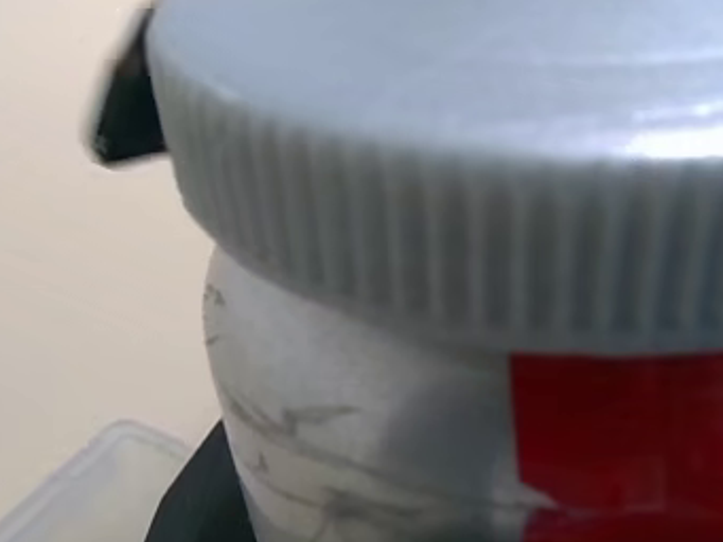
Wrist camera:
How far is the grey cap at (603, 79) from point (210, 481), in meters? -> It's about 0.061 meters.
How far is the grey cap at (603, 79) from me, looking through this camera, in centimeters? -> About 5.2 centimeters from the camera.
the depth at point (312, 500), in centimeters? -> I'd estimate 6.6 centimeters.
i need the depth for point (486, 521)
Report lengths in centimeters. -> Roughly 5.8 centimeters from the viewpoint.
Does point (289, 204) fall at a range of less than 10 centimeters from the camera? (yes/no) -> Yes
